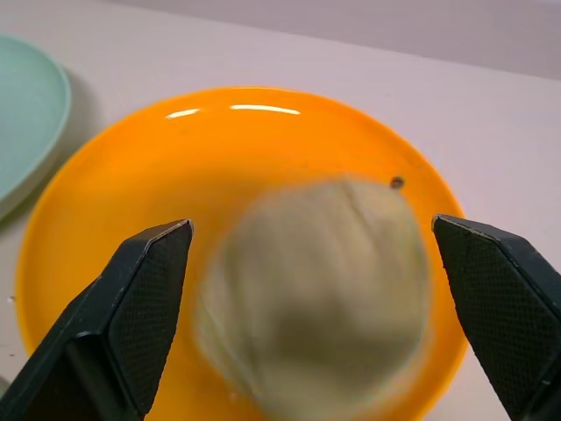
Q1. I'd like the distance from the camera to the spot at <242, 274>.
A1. roughly 13.8 cm

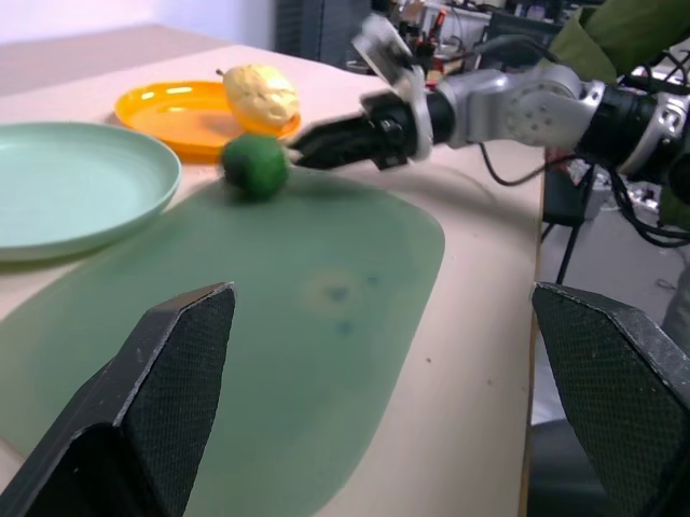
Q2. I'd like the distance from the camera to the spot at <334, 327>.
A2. roughly 25.9 cm

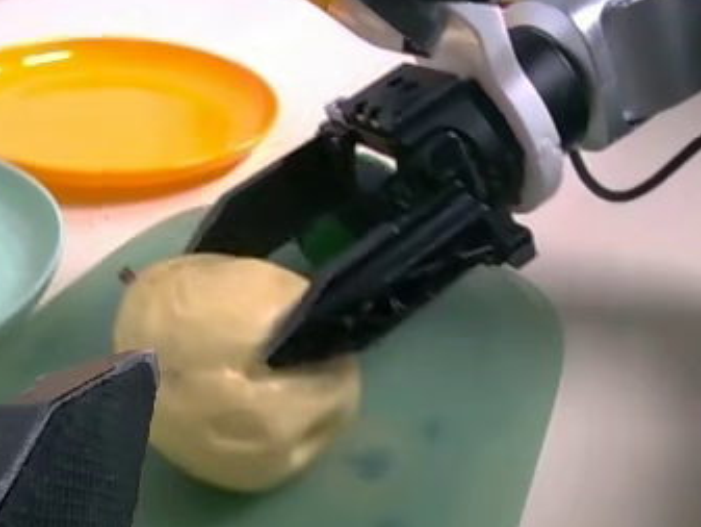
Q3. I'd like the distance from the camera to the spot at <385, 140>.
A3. roughly 27.9 cm

